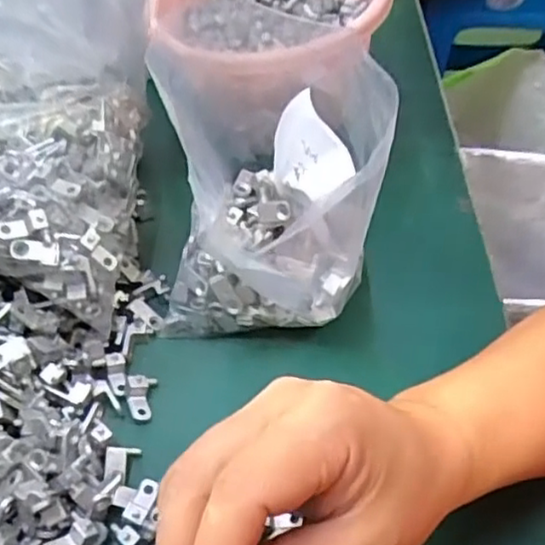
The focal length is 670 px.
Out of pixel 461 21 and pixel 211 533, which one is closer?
pixel 211 533

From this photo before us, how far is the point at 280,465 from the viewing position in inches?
7.31

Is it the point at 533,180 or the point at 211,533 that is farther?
the point at 533,180

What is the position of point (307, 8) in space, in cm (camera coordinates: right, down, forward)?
(2.3, -16.5, 46.0)

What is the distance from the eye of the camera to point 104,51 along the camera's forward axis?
395 millimetres

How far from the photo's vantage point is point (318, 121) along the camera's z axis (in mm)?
303

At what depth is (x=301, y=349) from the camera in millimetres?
354

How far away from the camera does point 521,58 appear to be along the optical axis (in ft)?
2.084

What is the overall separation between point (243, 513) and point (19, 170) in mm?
233

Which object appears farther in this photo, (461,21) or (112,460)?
(461,21)

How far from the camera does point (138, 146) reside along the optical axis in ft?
1.328

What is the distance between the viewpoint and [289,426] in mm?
194

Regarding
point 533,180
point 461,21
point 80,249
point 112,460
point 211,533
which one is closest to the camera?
point 211,533

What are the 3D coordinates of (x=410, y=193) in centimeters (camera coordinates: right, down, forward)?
(8.4, -4.6, 41.9)

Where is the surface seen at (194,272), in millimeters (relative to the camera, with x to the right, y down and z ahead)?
(-41, 1, 352)

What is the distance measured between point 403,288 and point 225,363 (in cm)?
10.7

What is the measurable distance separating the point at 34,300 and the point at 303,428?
0.213 metres

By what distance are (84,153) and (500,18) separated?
81.9 cm

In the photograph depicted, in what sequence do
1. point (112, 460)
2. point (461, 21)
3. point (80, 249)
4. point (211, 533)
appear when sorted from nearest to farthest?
1. point (211, 533)
2. point (112, 460)
3. point (80, 249)
4. point (461, 21)

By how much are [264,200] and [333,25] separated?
0.157 meters

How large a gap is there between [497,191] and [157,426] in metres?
0.356

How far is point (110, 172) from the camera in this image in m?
0.367

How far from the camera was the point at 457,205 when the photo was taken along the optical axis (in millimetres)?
412
